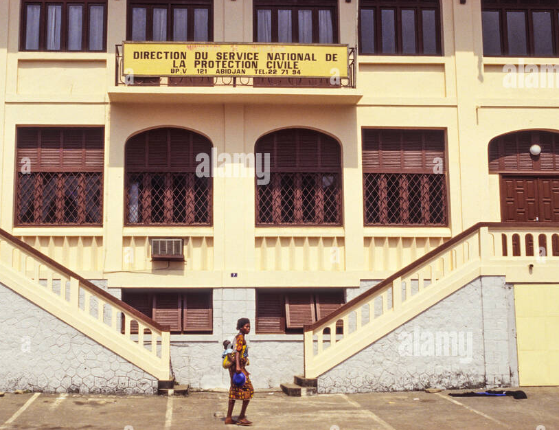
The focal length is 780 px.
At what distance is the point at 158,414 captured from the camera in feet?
43.0

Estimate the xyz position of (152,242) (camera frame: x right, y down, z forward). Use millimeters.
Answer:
(-2798, 596, 17004)

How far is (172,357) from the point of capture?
1676 centimetres

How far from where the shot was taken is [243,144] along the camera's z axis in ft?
58.6

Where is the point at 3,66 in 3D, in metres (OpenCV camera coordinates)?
(-6.31, -3.40, 17.44)

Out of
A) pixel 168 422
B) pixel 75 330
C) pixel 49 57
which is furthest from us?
pixel 49 57

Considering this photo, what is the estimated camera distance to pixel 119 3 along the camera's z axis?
17895 millimetres

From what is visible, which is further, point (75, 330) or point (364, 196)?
point (364, 196)

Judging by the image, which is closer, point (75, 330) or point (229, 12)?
point (75, 330)

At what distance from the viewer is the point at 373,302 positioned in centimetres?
1560

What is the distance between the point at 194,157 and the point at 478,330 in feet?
23.7

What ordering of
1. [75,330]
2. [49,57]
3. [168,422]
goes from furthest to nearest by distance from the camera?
[49,57] > [75,330] > [168,422]

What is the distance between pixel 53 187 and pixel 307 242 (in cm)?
592

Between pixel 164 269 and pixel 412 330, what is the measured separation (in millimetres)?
5543

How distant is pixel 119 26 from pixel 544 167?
10504 millimetres

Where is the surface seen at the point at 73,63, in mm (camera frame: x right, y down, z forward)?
(-4783, -3511, 17768)

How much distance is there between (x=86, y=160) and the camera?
17634 millimetres

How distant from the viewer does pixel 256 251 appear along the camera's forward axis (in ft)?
57.6

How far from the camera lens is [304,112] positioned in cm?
1807

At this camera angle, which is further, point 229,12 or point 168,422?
point 229,12

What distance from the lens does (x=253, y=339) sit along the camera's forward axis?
17.0m

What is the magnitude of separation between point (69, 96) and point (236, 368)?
8.60 metres

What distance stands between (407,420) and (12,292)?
767cm
